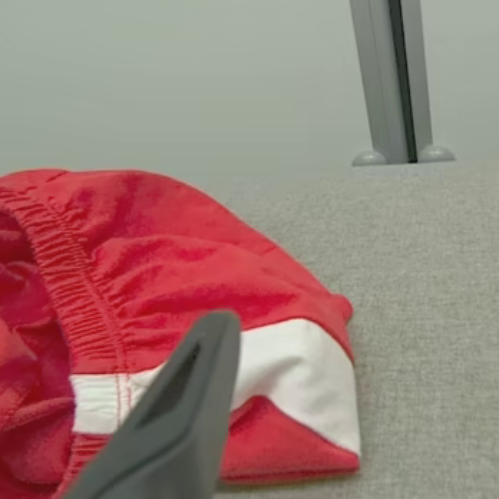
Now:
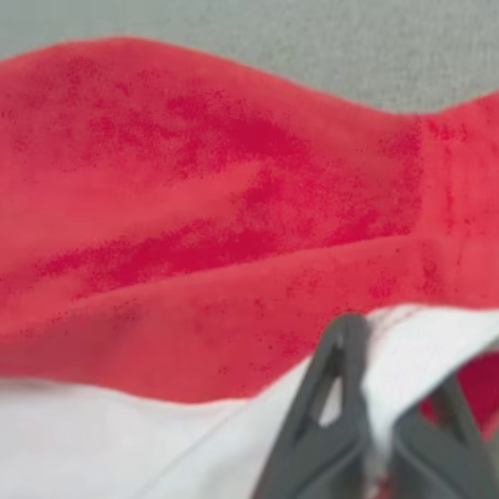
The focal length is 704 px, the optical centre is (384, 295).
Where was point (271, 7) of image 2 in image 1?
[275, 199]
